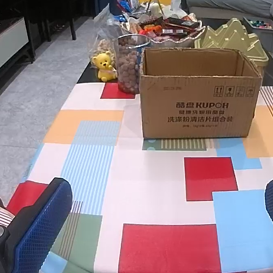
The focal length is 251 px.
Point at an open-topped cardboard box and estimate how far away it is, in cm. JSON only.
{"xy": [200, 98], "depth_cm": 47.0}
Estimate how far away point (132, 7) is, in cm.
112.3
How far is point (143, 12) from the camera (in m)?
1.115
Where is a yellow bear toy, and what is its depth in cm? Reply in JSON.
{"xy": [104, 66], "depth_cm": 70.5}
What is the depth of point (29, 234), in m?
0.071
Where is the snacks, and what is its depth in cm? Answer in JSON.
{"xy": [168, 27], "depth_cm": 75.0}
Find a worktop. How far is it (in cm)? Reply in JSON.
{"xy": [172, 192], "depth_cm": 42.6}
